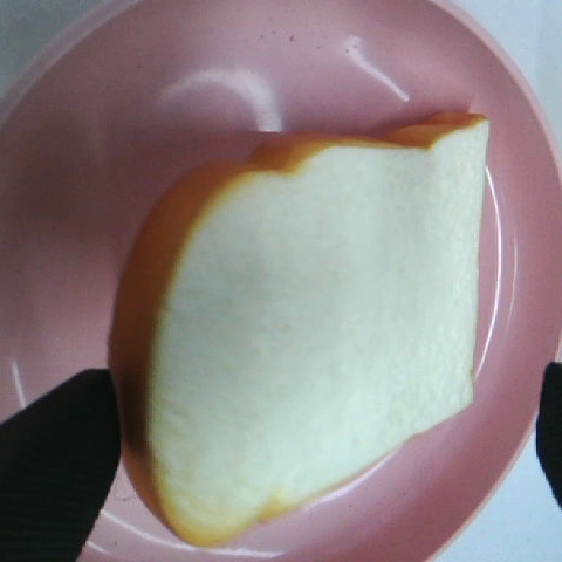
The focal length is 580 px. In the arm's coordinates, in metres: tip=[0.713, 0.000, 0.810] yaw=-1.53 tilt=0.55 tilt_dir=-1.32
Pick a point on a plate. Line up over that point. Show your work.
Plate: at (151, 88)
Where the gripper would land: (210, 309)
Gap right in the image: about -0.014 m
Gap up in the image: about 0.064 m
Image right, in the arm's axes = (cos(yaw), sin(yaw)) = (cos(-1.53), sin(-1.53)) = (0.041, -0.999)
Image up, in the arm's axes = (-sin(yaw), cos(yaw)) = (0.999, 0.041)
Move = gap right * image right + gap up * image up = -0.014 * (0.041, -0.999) + 0.064 * (0.999, 0.041) = (0.063, 0.017) m
Target = tip + move = (0.713, 0.000) + (0.063, 0.017) = (0.776, 0.017) m
Length of the move = sqrt(0.063^2 + 0.017^2) = 0.065 m
Lined up before moving (within 0.02 m)? 0.065 >= 0.02, so no
